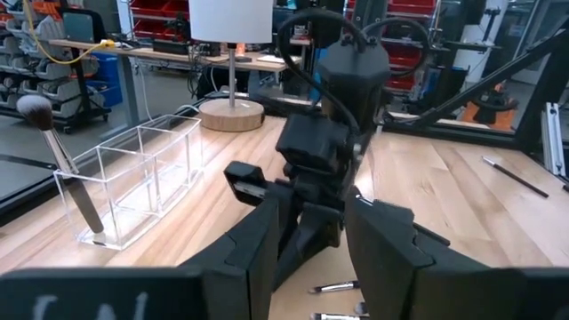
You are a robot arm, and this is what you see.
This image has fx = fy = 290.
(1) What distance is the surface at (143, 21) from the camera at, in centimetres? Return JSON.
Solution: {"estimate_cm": 371.1}
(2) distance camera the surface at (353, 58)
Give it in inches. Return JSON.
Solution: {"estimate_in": 9.4}
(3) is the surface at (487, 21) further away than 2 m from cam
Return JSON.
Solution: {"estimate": true}
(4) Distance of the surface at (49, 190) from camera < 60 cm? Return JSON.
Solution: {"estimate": true}
